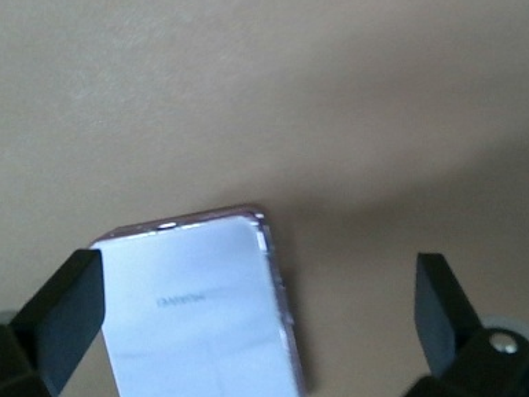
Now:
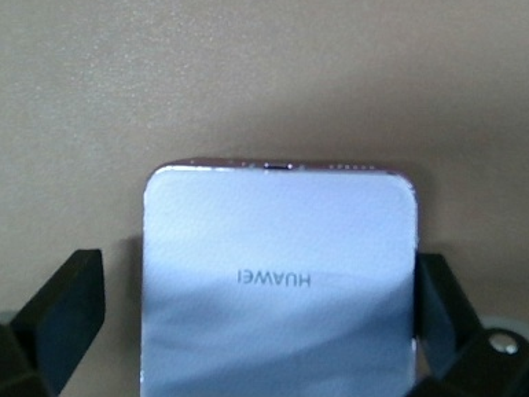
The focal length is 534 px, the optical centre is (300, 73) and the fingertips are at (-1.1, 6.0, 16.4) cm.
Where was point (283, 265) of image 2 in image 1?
[185, 290]
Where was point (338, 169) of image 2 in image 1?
[206, 219]
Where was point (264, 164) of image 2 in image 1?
[158, 226]
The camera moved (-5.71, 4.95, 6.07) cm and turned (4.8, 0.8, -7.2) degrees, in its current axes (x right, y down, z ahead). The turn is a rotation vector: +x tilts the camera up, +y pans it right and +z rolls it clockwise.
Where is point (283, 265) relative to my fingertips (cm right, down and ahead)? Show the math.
Same point in image 1: (185, 290)
Lens distortion: small
With the camera's turn undone = (185, 290) rotated by (-4.8, -0.8, 7.2) degrees = (142, 327)
Disparity in x = 142 - 283 = -141 px
Pixels from centre = 142 - 300 = -158 px
Depth = (focal length * move right - pixels from centre * move ahead) / disparity = (534 * (-5.71) - (-158) * 6.07) / (-141) = (-3049.14 - (-959.06)) / (-141) = -2090.08 / (-141) = 14.8 cm
Right of the camera = (x - centre x) * depth / focal length = (283 - 300) * 14.8 / 534 = -0.5 cm
Down from the camera = (y - centre y) * depth / focal length = (265 - 73) * 14.8 / 534 = 5.3 cm
From the fingertips = (right, down, depth) - fingertips = (-0.5, 5.3, 14.8) - (-1.1, 6.0, 16.4) = (0.6, -0.7, -1.6) cm
Between the fingers? yes
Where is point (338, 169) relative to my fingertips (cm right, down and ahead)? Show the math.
Same point in image 1: (206, 219)
Lens distortion: small
With the camera's turn undone = (206, 219) rotated by (-4.8, -0.8, 7.2) degrees = (175, 255)
Disparity in x = 175 - 338 = -163 px
Pixels from centre = 175 - 300 = -125 px
Depth = (focal length * move right - pixels from centre * move ahead) / disparity = (534 * (-5.71) - (-125) * 6.07) / (-163) = (-3049.14 - (-758.75)) / (-163) = -2290.39 / (-163) = 14.1 cm
Right of the camera = (x - centre x) * depth / focal length = (338 - 300) * 14.1 / 534 = 1.0 cm
Down from the camera = (y - centre y) * depth / focal length = (169 - 73) * 14.1 / 534 = 2.5 cm
From the fingertips = (right, down, depth) - fingertips = (1.0, 2.5, 14.1) - (-1.1, 6.0, 16.4) = (2.1, -3.5, -2.3) cm
Between the fingers? no
